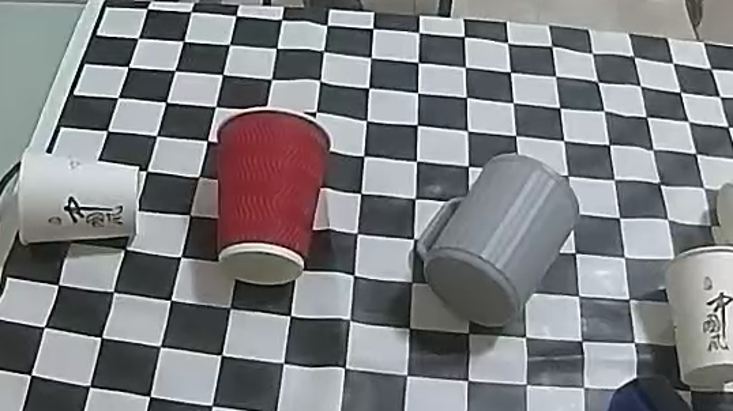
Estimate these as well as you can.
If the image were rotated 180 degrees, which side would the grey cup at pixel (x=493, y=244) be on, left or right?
left

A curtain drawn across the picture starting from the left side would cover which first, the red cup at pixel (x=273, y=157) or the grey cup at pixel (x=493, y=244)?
the red cup

